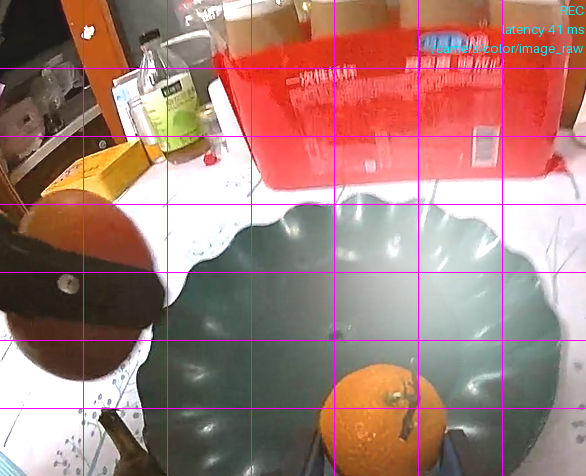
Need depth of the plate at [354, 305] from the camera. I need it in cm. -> 24.1cm
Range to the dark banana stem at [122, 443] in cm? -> 16.3cm
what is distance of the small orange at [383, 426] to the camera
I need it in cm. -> 9.4cm
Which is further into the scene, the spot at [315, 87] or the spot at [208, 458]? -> the spot at [315, 87]
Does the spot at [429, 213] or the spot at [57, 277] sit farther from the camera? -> the spot at [429, 213]
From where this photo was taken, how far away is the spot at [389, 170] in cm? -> 34.5cm
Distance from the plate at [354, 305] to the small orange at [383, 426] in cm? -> 14.8cm
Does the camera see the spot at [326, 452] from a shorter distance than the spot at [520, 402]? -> yes
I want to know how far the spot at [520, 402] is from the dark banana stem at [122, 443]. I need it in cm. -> 19.1cm
